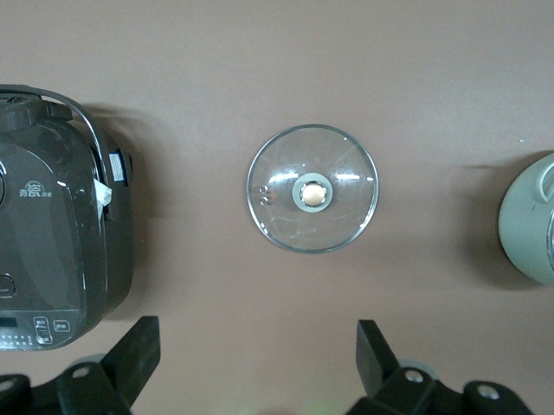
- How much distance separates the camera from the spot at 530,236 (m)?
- 0.527 m
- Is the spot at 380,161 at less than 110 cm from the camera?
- Yep
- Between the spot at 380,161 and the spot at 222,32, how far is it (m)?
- 0.362 m
